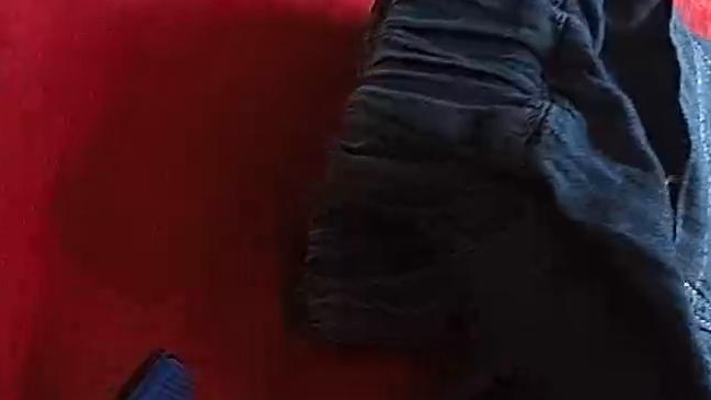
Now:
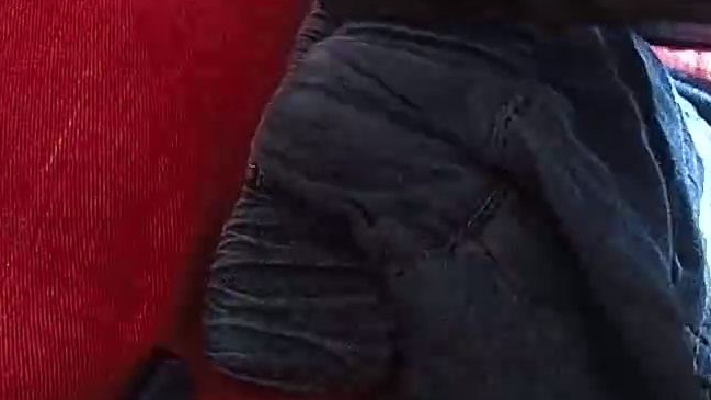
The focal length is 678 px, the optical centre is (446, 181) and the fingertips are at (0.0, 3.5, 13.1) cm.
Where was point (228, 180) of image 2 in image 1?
[309, 194]
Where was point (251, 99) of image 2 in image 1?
[322, 133]
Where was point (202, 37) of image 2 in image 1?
[277, 94]
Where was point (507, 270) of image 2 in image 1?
[532, 255]
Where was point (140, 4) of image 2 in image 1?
[226, 76]
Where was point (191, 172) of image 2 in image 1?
[280, 192]
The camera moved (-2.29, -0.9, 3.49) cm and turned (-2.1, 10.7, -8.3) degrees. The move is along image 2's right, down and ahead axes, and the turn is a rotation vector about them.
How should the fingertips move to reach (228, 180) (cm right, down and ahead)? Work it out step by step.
Same point in image 1: (309, 194)
Lens distortion: too large to triangulate
Depth by eye ≈ 11.7 cm
Right of the camera = (x - centre x) · depth / focal length = (228 - 446) · 11.7 / 678 = -3.8 cm
Down from the camera = (y - centre y) · depth / focal length = (180 - 181) · 11.7 / 678 = 0.0 cm
Offset = (right, down, depth) - fingertips = (-3.8, 0.0, 11.7) - (0.0, 3.5, 13.1) = (-3.8, -3.5, -1.4) cm
Would the fingertips close on that exact spot? no
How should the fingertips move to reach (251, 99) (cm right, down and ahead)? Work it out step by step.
Same point in image 1: (322, 133)
Lens distortion: too large to triangulate
Depth by eye ≈ 12.6 cm
Right of the camera ≈ -3.8 cm
Down from the camera ≈ -1.6 cm
Offset = (right, down, depth) - fingertips = (-3.8, -1.6, 12.6) - (0.0, 3.5, 13.1) = (-3.8, -5.1, -0.5) cm
Would the fingertips close on that exact spot? no
